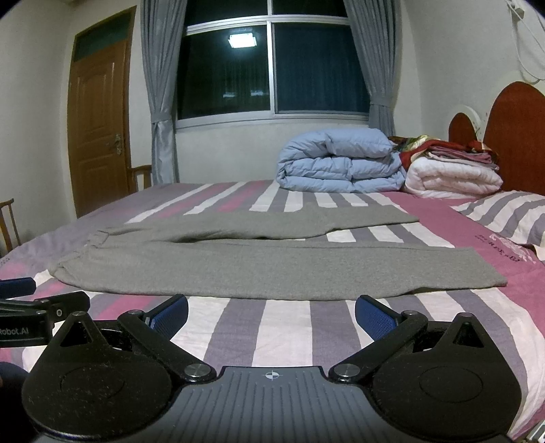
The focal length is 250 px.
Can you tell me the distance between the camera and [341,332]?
0.24 metres

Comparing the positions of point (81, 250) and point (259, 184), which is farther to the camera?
point (259, 184)

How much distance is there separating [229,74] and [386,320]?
6.737 feet

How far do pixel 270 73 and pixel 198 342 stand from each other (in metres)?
1.93

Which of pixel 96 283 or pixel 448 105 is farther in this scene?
pixel 448 105

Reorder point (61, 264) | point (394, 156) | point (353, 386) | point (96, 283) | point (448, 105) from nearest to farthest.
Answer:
point (353, 386) → point (96, 283) → point (61, 264) → point (394, 156) → point (448, 105)

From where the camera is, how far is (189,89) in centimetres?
170.1

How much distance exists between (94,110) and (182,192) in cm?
148.0

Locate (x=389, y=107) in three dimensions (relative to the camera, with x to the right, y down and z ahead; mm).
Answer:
(847, -943, 1546)

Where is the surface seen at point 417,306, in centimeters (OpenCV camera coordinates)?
(18.1, 8.7, 27.5)

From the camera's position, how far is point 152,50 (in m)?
1.39

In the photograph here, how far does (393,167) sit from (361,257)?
709 millimetres

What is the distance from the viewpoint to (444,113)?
1264 millimetres

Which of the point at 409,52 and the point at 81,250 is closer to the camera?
the point at 81,250

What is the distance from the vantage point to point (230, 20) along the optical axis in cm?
147.0

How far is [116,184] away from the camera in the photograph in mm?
1811

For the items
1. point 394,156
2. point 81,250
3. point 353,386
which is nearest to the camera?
point 353,386

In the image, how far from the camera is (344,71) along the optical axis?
5.270 feet

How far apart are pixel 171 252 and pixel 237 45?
1.89 meters

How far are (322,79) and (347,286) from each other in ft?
6.01

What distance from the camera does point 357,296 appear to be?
31.0 cm

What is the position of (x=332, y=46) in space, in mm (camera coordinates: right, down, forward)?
(458, -1474, 1539)

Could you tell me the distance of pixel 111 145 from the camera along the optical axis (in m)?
1.71
